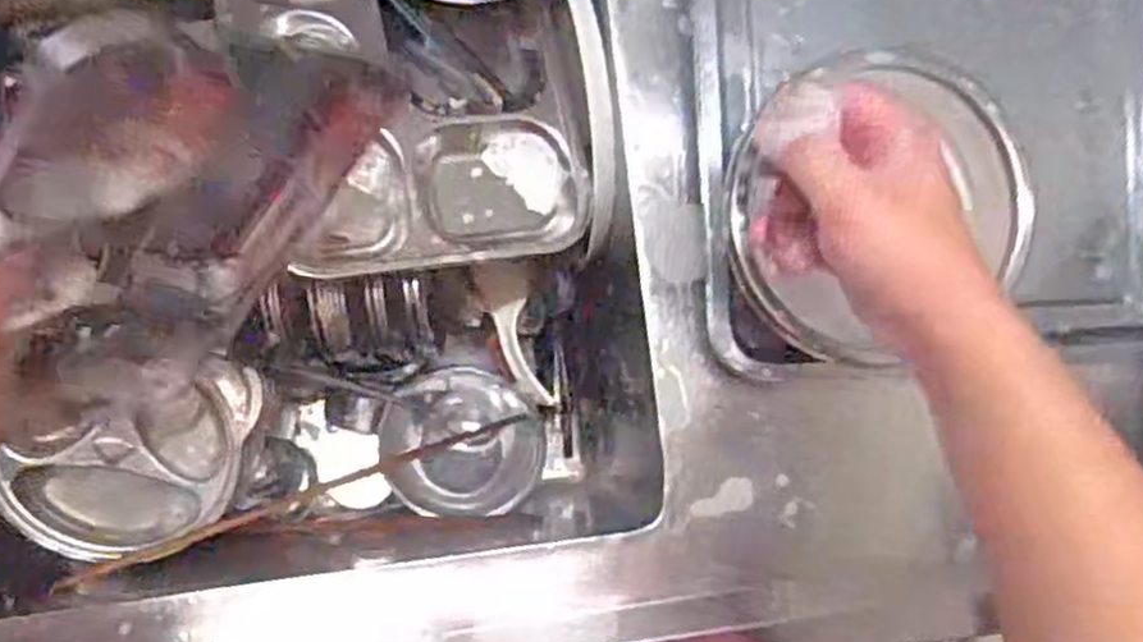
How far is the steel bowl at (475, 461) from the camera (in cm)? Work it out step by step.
Edges: (377, 443), (547, 443)
Real size ≈ 14.4 cm
Apparent size = 547 − 377 = 170 px
Focal length ≈ 940 px
Distance = focal length × real size / apparent size = 940 × 14.4 / 170 = 79.6 cm
